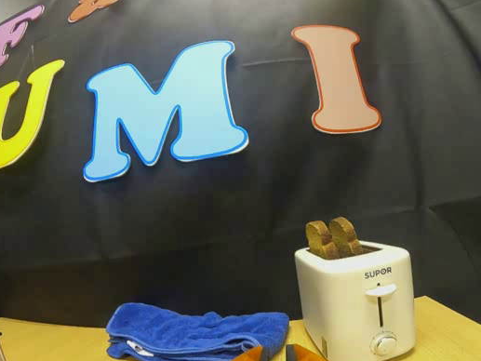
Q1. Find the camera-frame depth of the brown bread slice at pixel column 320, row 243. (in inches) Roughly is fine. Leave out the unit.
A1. 17

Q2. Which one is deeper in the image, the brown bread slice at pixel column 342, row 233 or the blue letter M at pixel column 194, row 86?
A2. blue letter M

